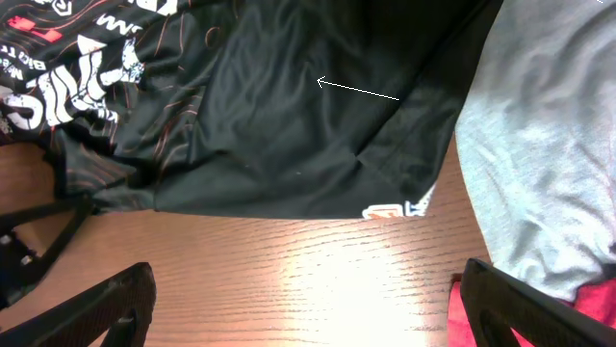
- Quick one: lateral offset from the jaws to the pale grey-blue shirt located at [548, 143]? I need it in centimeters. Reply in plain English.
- Close to 14.2 centimetres right.
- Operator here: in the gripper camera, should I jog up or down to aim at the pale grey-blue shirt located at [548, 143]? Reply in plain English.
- The answer is up.
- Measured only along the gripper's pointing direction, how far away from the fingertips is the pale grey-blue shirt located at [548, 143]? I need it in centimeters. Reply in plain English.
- 10.1 centimetres.
